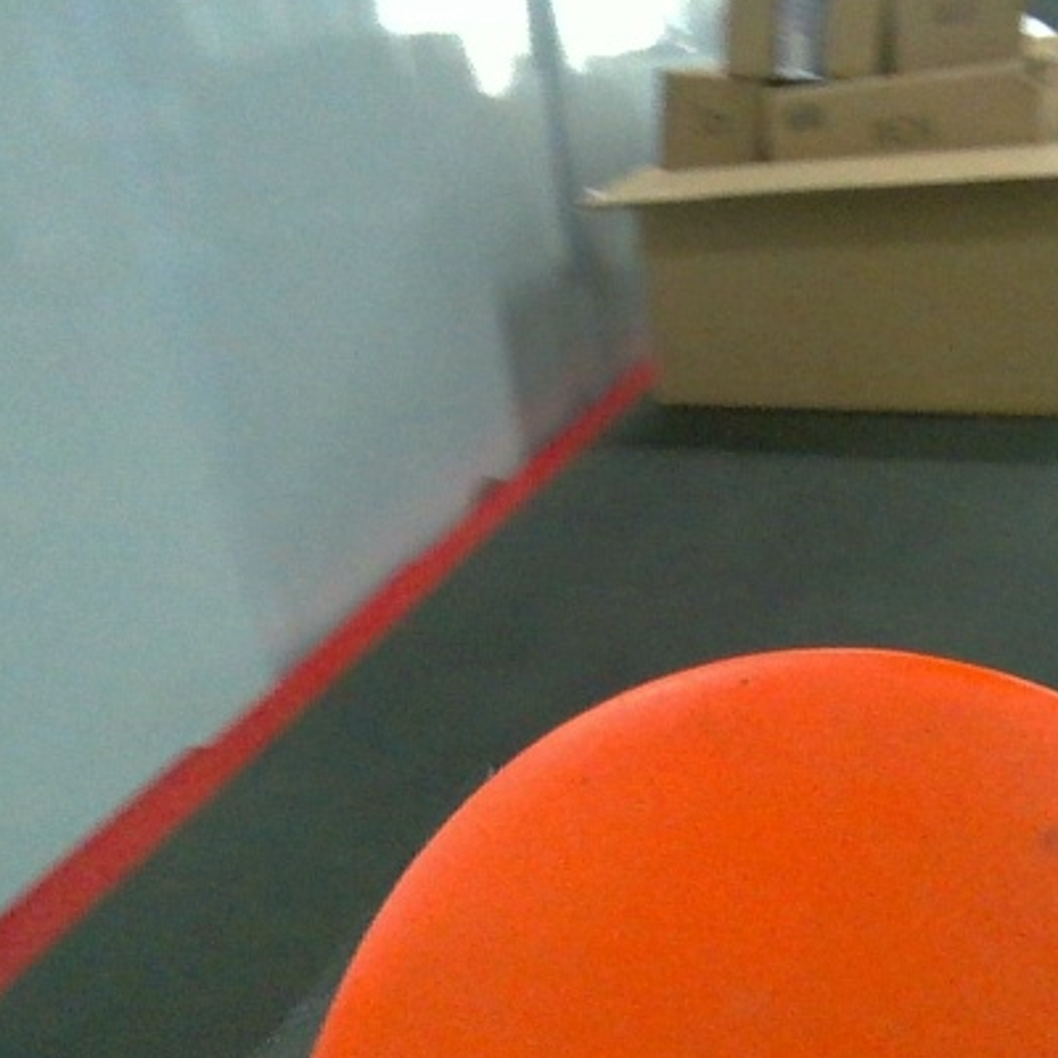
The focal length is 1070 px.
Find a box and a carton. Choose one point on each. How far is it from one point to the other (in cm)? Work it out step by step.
Box: at (802, 19), depth ≈ 100.5 cm
Carton: at (710, 112), depth ≈ 107.5 cm
Gap in the image plane ≈ 10.2 cm
Depth gap = 107.5 - 100.5 = 7.0 cm
Distance = sqrt(gap in the image plane^2 + depth gap^2) = sqrt(10.2^2 + 7.0^2) = 12.4 cm
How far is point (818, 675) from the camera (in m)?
0.09
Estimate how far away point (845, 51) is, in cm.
101.8
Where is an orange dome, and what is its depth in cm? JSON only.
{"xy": [850, 913], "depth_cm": 7.2}
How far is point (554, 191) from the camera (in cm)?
114.9
